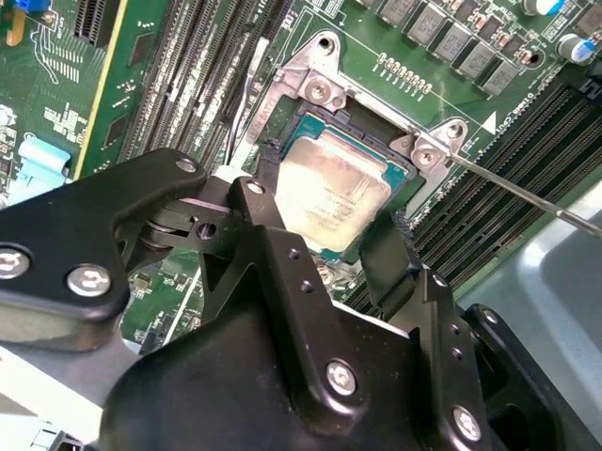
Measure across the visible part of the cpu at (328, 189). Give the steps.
True span ≈ 4.3 cm
Opposite edges: (282, 162), (374, 217)
Span in the image = √((374 − 282)² + (217 − 162)²) = 107 px
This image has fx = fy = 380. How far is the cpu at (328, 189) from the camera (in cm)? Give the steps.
Depth = focal length × true span / span in the image = 380 × 4.3 / 107 = 15.3 cm
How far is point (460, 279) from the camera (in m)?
0.174
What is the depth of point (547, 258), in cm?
15.6
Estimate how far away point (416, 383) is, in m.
0.077
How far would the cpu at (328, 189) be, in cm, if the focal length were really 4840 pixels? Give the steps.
Depth = focal length × true span / span in the image = 4840 × 4.3 / 107 = 194.5 cm
